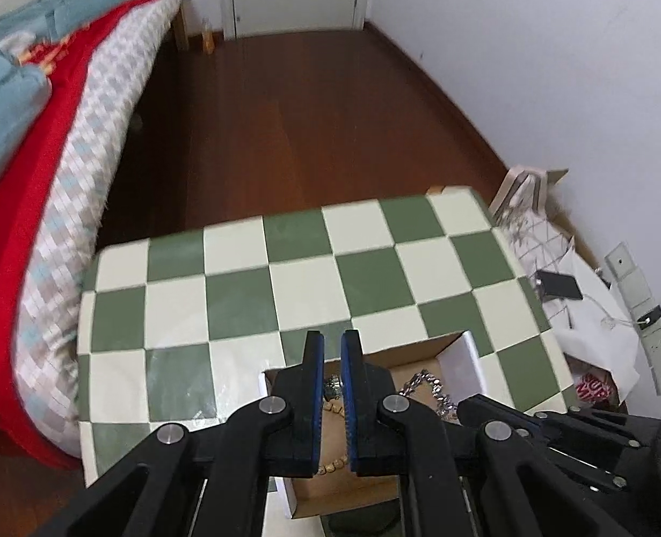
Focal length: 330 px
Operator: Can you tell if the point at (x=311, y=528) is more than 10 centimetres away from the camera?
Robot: yes
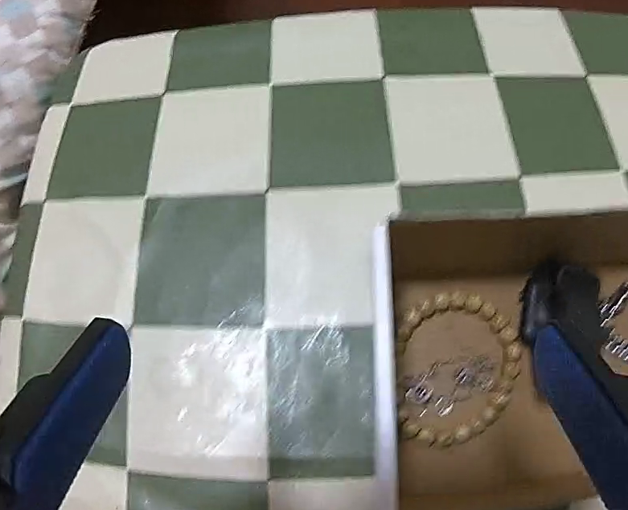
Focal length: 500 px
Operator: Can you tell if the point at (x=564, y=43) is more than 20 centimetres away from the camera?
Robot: yes
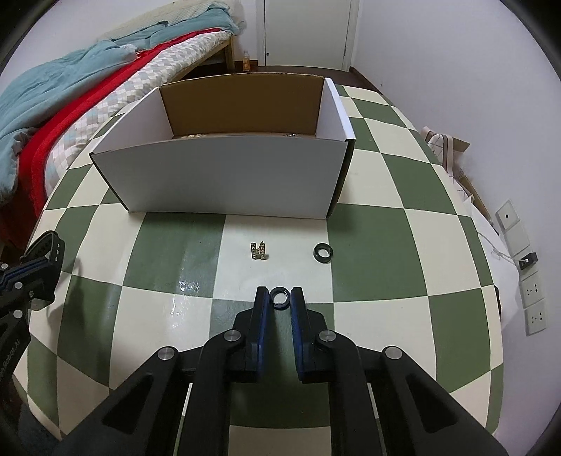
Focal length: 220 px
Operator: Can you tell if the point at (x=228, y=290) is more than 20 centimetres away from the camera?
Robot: no
